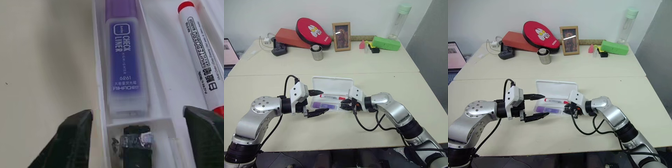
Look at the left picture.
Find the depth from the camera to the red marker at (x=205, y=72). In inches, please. It's 5.7 in away.
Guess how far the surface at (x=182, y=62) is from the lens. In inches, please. I'd say 6.5 in.
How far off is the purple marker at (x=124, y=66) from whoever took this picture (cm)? It's roughly 14.8 cm from the lens.
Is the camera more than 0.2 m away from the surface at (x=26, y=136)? No.
